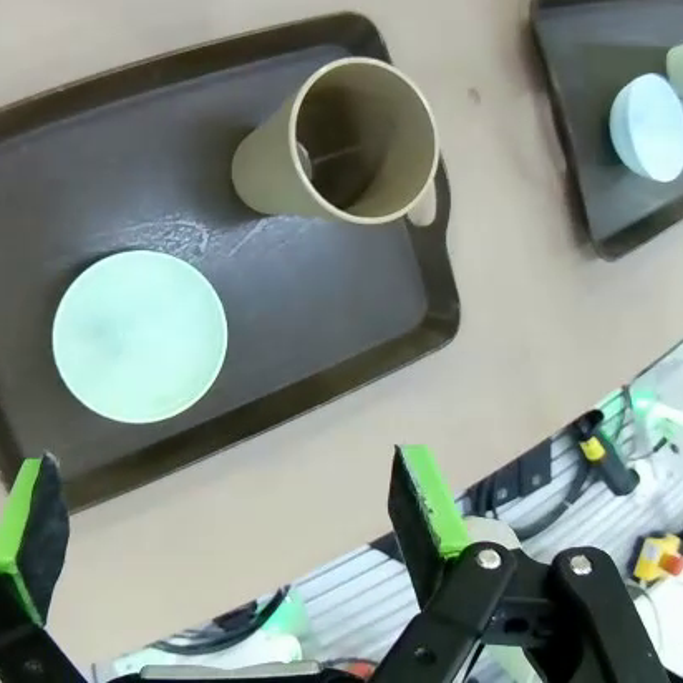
Q1. Kindly provide the distance between the light blue bowl at (140, 322) and the dark tray at (103, 164). Round it. Tell me briefly.
A1. 12 centimeters

Q2. From this photo, how wide is the light blue bowl at (140, 322)? Round it. Tell me briefly.
A2. Looks like 12 centimeters.

Q3. Quick one: depth of the light blue bowl at (140, 322)? Round it. Tell me briefly.
A3. Looks like 39 centimeters.

